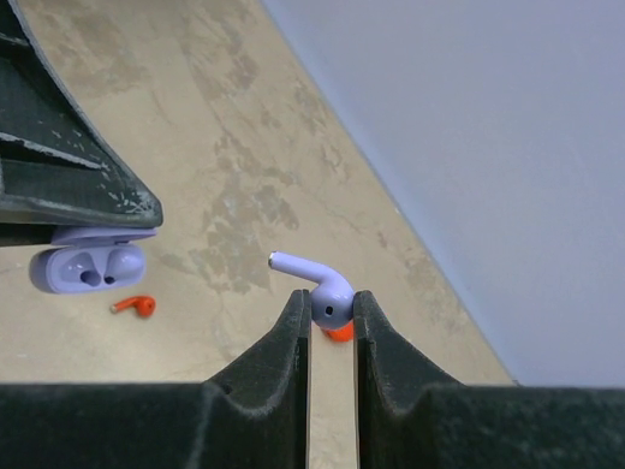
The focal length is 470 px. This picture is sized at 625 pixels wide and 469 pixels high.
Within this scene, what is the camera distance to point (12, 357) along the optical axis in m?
0.318

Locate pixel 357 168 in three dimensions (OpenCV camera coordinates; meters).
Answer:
(0.062, -0.089, 0.647)

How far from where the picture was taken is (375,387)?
76 millimetres

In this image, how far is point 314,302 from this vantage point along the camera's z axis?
141 mm

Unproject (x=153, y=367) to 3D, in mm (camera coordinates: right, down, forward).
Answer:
(-126, 106, 378)

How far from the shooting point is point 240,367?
87 millimetres

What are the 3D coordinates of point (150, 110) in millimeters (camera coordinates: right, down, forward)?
(-150, -116, 450)

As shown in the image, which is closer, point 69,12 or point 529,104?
point 69,12

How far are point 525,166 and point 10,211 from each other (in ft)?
1.893

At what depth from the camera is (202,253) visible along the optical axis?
1.444 ft

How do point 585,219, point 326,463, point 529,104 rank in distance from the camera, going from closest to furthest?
point 326,463 → point 529,104 → point 585,219

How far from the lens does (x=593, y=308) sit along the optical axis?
0.654 meters

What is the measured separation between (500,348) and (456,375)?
14.6 cm

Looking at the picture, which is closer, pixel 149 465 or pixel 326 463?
pixel 149 465

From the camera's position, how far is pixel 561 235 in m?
0.618

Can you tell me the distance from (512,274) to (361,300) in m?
0.626

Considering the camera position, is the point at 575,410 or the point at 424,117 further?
the point at 424,117

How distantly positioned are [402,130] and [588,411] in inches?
25.19

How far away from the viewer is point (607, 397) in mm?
33

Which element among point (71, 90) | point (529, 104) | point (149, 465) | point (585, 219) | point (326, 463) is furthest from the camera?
point (585, 219)

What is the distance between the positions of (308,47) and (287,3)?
60mm

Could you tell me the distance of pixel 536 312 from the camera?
2.303 ft

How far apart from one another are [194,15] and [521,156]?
42.2 centimetres
